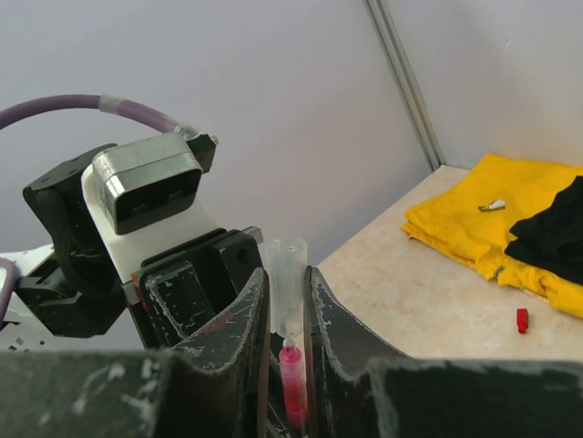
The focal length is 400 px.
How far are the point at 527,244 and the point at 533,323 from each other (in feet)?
0.395

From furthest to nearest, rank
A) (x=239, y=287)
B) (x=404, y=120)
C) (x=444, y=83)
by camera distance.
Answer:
(x=404, y=120)
(x=444, y=83)
(x=239, y=287)

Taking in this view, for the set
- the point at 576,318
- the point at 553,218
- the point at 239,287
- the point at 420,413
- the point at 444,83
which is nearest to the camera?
the point at 420,413

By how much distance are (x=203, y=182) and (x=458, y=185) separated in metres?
0.514

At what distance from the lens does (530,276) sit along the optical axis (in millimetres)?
519

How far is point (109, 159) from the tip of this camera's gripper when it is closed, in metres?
0.090

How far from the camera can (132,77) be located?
0.687 metres

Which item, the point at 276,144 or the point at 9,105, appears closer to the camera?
the point at 9,105

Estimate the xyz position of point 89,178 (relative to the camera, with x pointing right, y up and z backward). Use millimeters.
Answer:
(-93, 19, -183)

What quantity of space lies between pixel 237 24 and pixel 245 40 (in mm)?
31

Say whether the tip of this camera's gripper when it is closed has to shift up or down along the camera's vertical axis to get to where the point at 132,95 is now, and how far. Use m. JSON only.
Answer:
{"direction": "up", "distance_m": 0.237}

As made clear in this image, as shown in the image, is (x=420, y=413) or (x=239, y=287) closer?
(x=420, y=413)

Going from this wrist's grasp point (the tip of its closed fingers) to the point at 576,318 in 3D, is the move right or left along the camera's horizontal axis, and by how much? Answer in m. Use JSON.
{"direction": "right", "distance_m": 0.355}

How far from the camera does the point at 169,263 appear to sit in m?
0.192

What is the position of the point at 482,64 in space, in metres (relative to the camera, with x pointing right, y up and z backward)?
(0.346, 0.279, -0.701)

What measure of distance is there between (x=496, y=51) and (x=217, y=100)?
1.655 ft

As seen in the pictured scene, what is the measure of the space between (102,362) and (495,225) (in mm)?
706

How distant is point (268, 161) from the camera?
81.5cm

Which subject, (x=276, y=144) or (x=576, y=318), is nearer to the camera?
(x=576, y=318)

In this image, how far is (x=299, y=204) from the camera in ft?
2.835

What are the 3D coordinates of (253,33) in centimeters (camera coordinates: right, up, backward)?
(-7.1, 35.2, -74.9)

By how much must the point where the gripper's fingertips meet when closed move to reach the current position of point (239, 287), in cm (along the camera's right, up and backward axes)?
(-2.6, -1.3, -5.2)

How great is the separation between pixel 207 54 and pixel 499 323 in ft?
2.145

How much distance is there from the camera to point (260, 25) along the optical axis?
29.53 inches

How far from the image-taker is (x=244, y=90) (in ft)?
2.513

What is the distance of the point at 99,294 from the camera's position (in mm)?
285

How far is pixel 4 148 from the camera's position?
64.4cm
